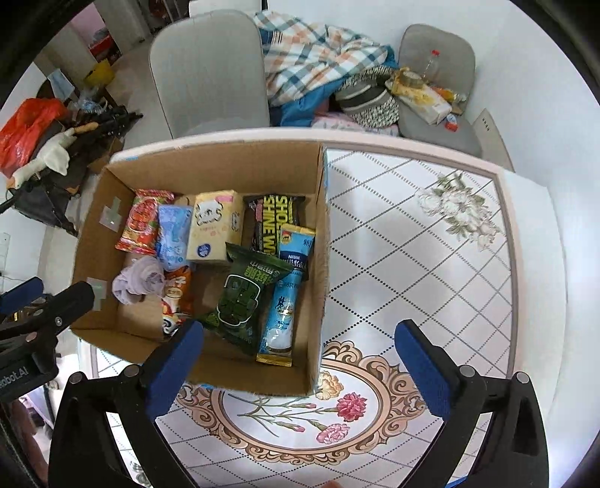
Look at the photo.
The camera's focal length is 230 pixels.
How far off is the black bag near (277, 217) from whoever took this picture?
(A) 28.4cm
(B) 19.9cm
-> (A)
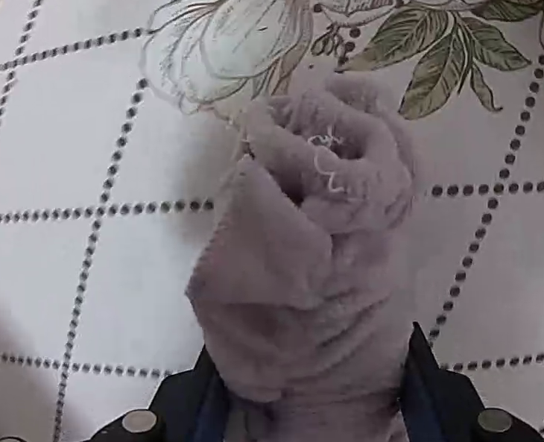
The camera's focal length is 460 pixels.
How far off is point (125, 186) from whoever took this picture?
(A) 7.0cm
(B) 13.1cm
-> (B)
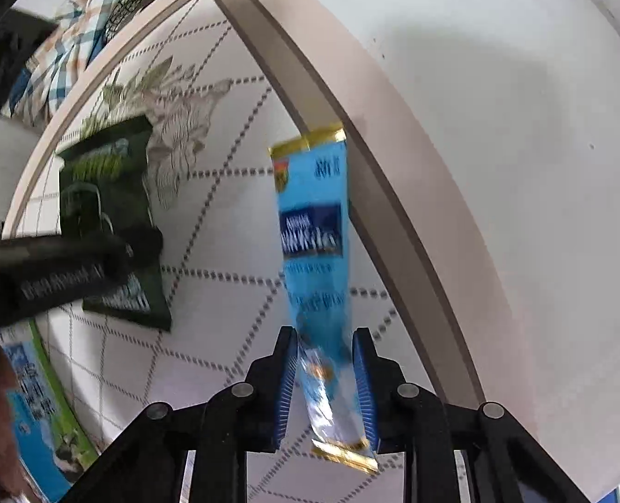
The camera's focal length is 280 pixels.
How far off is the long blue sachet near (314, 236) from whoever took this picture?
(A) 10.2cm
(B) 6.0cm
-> (A)
